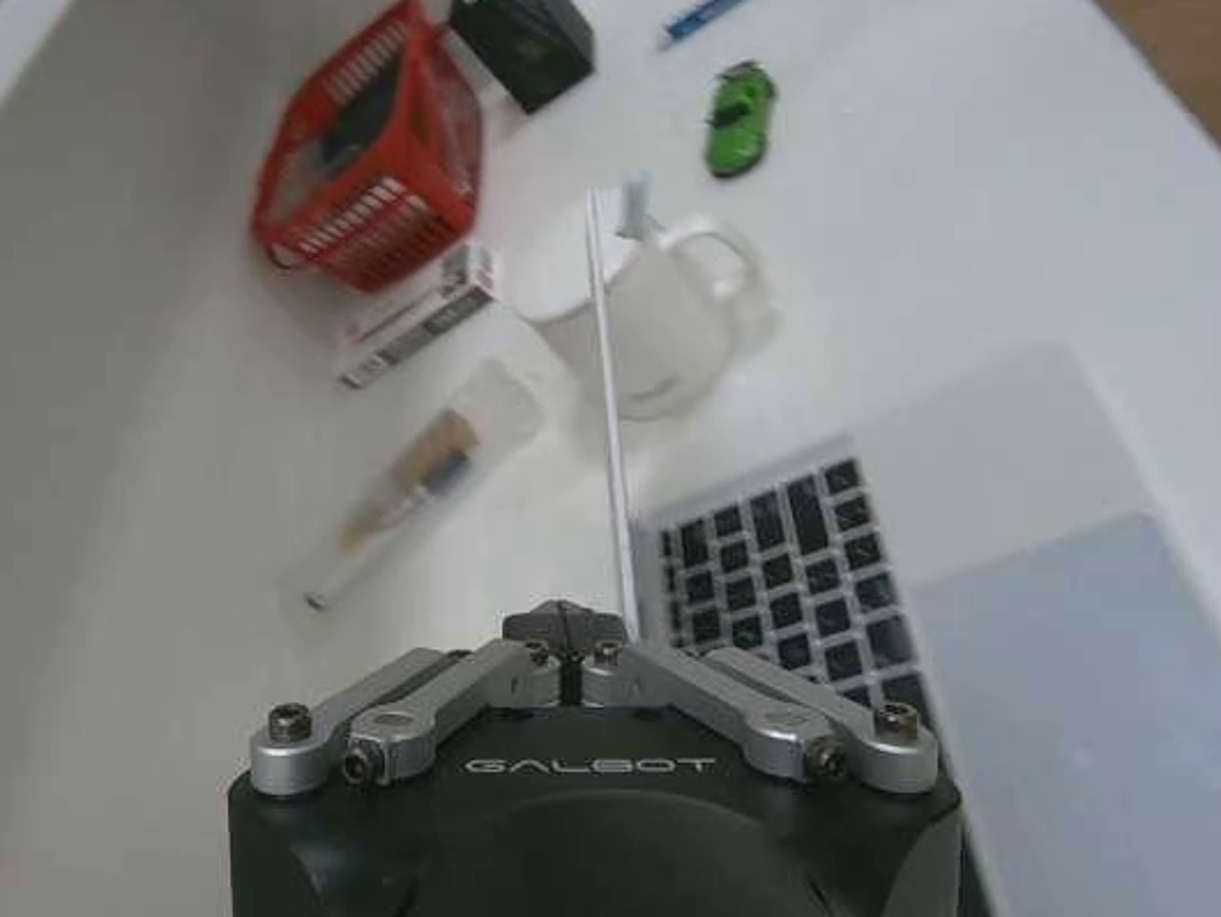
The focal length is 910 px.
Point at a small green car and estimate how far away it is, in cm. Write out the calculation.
Pixel: (745, 97)
Edge pixels: (711, 114), (768, 124)
Size in pixels = sqrt((768 - 711)^2 + (124 - 114)^2) = 58 px
Real size ≈ 3.8 cm
Depth = focal length * real size / size in pixels = 910 * 3.8 / 58 = 59.6 cm
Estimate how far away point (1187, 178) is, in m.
0.381
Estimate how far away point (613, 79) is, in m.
0.737
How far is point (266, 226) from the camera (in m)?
0.723
